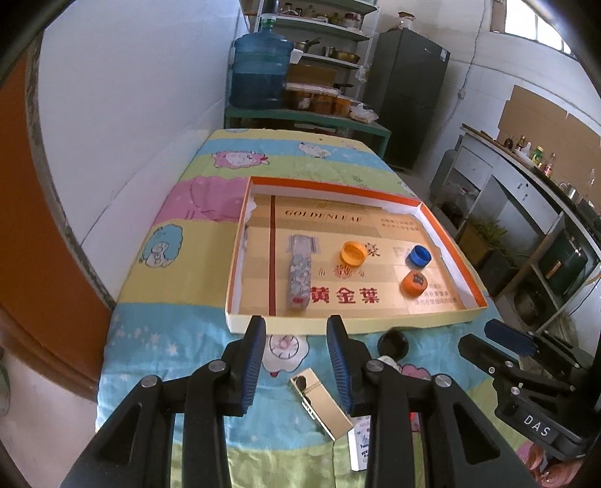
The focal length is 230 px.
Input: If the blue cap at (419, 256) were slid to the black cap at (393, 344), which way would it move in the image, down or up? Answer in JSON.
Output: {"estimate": "down"}
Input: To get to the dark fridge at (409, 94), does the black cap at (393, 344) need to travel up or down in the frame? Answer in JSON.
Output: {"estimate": "up"}
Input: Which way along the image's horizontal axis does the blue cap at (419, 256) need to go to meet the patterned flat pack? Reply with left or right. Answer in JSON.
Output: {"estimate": "left"}
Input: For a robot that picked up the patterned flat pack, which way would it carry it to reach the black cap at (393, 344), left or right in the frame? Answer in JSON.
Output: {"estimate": "right"}
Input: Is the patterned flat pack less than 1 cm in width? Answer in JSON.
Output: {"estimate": false}
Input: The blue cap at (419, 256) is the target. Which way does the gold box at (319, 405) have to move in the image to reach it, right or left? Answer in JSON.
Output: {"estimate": "right"}
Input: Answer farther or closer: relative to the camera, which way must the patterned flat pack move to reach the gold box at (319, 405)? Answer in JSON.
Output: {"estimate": "closer"}
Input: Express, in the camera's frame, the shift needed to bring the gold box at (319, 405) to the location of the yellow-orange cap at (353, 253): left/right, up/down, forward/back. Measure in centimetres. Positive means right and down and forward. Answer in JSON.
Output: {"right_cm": 4.9, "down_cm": -11.2, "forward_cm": 12.3}
